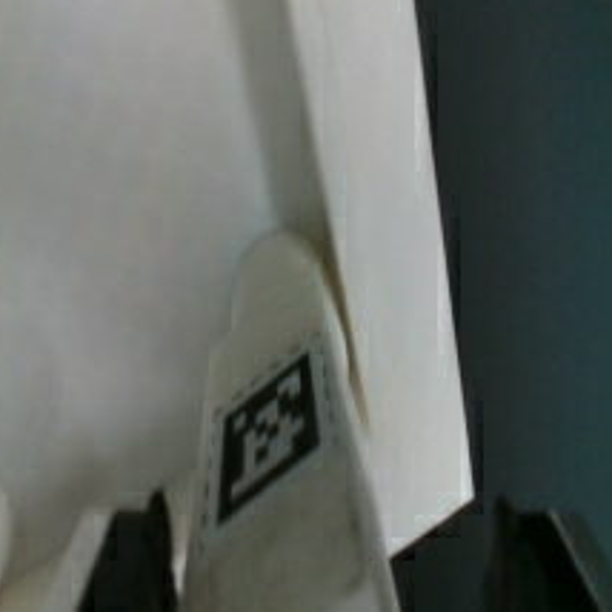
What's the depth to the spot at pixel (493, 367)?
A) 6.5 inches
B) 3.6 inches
A
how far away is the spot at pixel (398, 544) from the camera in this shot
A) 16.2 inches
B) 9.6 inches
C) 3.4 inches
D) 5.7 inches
D
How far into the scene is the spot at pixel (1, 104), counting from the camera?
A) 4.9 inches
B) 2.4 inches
A
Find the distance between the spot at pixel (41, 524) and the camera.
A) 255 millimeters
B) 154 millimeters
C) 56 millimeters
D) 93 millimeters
B
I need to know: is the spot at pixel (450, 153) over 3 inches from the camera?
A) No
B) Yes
B
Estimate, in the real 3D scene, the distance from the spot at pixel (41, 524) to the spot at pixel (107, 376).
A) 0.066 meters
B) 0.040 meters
B
